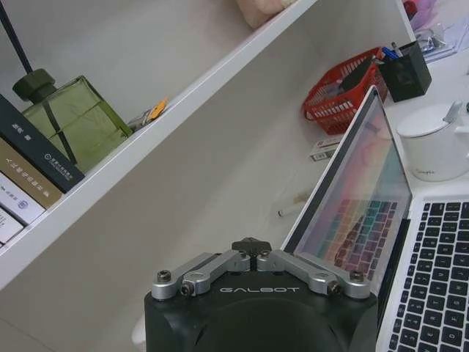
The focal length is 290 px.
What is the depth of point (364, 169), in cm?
33.5
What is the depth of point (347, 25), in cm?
79.6
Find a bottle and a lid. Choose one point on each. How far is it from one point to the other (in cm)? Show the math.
Bottle: at (70, 114), depth ~ 33.4 cm
Lid: at (34, 87), depth ~ 31.9 cm
Difference in the image plane ~ 4.1 cm
Depth difference = 33.4 - 31.9 = 1.5 cm
Total distance = sqrt(difference in the image plane**2 + depth difference**2) = sqrt(4.1**2 + 1.5**2) = 4.4 cm
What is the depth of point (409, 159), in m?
0.48
